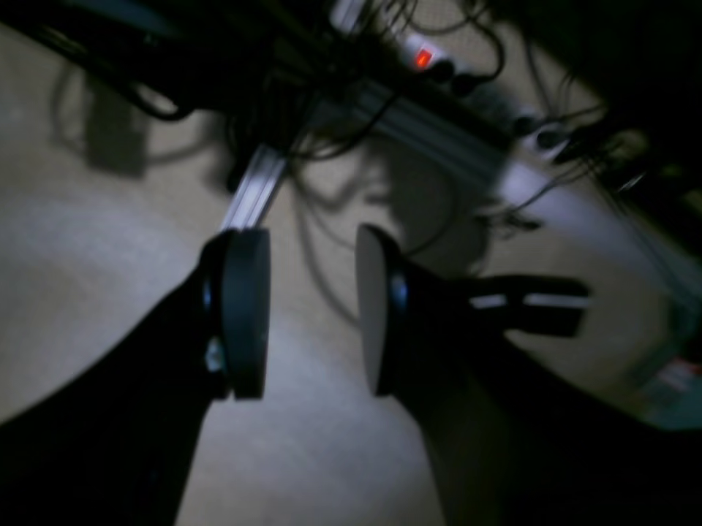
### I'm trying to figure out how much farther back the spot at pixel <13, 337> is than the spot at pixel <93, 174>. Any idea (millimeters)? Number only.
48

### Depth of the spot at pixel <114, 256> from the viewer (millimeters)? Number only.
308

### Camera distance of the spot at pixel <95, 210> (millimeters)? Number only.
298

